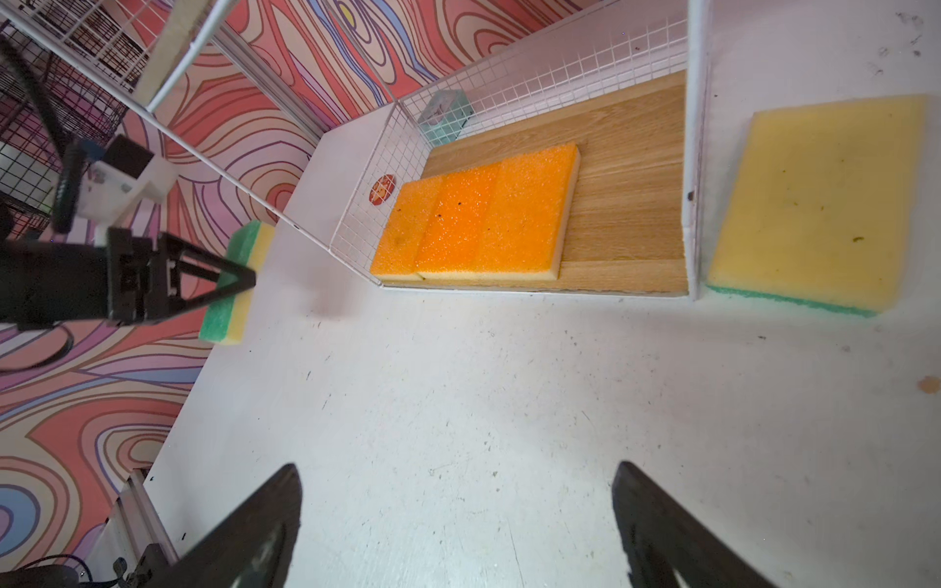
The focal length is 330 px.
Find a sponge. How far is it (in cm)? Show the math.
Location: (815, 229)
Edge pixels: (801, 303), (830, 102)
Apparent span = sqrt((830 - 801)^2 + (303 - 102)^2) = 203 px
Physical span: about 11.7 cm
Distance = focal length * physical span / apparent span = 330 * 11.7 / 203 = 19.0 cm
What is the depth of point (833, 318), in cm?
17.2
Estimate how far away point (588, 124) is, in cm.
30.2
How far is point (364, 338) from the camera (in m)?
0.376
